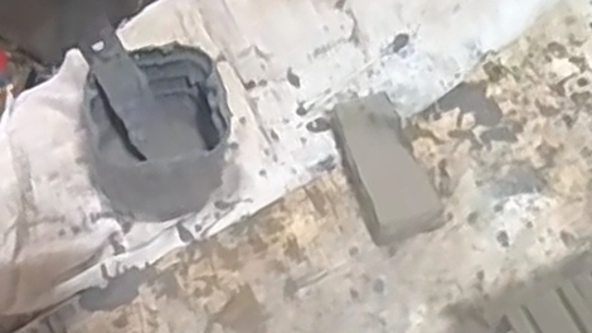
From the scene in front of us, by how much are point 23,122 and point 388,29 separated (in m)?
0.204

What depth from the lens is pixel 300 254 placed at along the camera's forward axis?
415 millimetres

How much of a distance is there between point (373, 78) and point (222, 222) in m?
0.113

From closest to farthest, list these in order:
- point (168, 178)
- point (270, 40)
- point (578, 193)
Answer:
point (168, 178)
point (578, 193)
point (270, 40)

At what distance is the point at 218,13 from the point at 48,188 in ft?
0.435

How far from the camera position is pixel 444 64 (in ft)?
1.504

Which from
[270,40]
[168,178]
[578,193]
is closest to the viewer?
[168,178]

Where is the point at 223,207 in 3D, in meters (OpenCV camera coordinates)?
(-0.035, 0.020, 0.423)

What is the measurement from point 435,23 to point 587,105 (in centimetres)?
8.9

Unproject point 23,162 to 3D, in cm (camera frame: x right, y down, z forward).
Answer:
(-14.1, -0.2, 44.8)

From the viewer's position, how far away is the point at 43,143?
0.460 metres

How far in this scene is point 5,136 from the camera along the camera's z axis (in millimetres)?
457

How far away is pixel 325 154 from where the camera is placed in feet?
1.440

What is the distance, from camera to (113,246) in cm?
42.5

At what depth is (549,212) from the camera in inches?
16.52

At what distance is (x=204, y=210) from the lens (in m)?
0.423

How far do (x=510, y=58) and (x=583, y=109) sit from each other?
45mm

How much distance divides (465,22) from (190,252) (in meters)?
0.189

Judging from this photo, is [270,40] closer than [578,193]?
No

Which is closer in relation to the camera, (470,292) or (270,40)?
(470,292)

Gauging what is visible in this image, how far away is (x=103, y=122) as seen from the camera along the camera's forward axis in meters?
0.430

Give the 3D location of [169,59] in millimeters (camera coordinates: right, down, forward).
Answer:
(-59, -50, 407)

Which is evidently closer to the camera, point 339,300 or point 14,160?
point 339,300
